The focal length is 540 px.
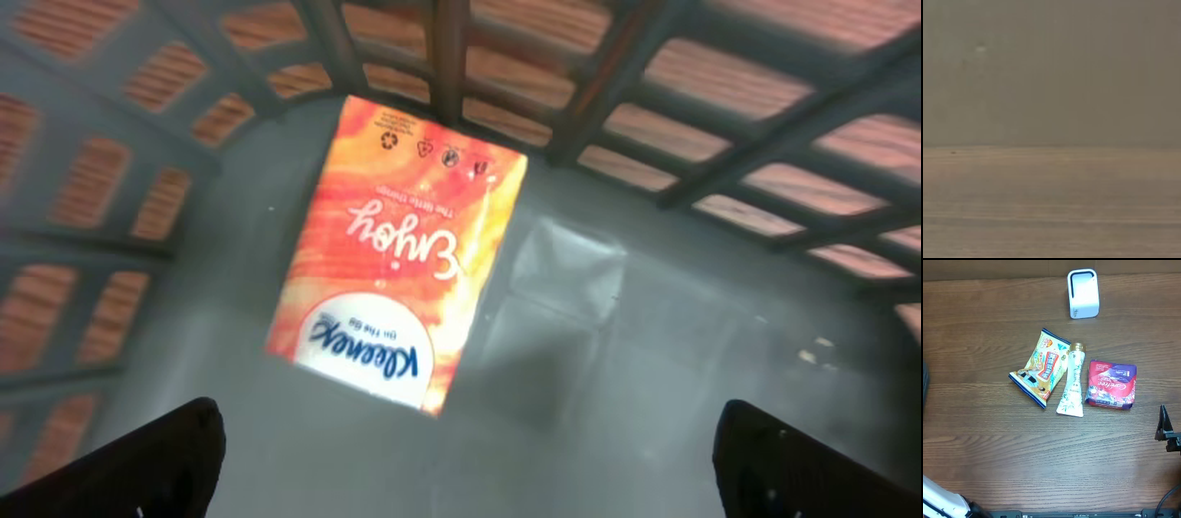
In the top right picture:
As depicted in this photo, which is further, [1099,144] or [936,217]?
[1099,144]

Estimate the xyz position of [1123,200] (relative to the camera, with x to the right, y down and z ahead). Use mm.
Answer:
(64, 68, 538)

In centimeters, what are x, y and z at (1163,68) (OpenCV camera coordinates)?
(11.5, -6.4, 64.4)

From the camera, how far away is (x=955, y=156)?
61.0 cm

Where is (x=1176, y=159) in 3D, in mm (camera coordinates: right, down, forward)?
(130, 35, 640)

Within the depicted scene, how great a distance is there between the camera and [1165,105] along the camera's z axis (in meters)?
0.660

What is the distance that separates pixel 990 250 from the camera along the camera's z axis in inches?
17.31

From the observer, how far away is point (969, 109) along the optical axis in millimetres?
625

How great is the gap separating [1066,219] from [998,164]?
0.126m

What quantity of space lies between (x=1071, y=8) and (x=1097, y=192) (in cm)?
19.7

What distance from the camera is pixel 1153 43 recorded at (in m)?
0.631

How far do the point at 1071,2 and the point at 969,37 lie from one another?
11.0 centimetres

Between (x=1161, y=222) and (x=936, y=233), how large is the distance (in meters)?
0.198

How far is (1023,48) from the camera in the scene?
1.997 feet

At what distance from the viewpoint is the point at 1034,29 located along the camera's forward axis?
0.603 m

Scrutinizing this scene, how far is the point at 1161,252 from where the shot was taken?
18.16 inches

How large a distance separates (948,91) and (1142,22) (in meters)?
0.217

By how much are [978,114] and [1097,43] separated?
0.492ft

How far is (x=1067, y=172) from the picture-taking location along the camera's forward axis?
0.588 metres
